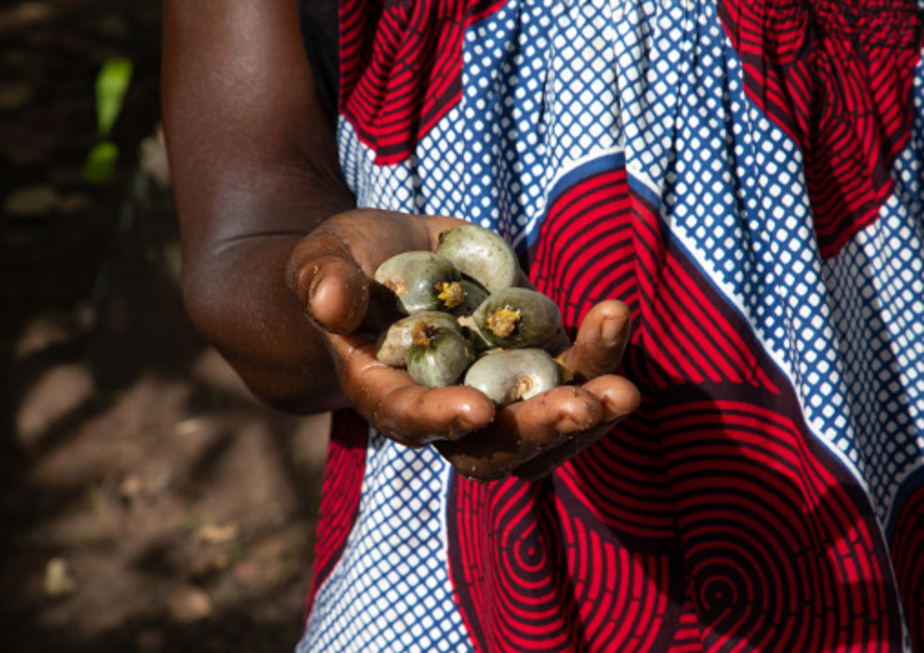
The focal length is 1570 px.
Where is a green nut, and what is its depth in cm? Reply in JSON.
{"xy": [513, 375], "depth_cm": 60.8}
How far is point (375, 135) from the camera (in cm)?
70.0
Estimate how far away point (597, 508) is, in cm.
65.3
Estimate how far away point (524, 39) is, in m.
0.67
